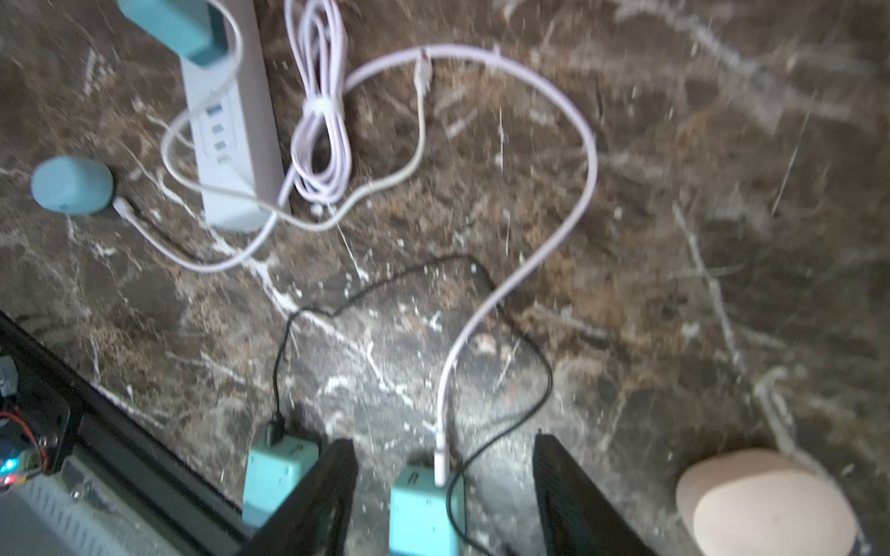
Measured left/right from the fingertips, the round cream earbud case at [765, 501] sits 5.5in right.
The alignment correction needed for the loose teal plug block in the tool frame is 0.5in left and 3.9in down.
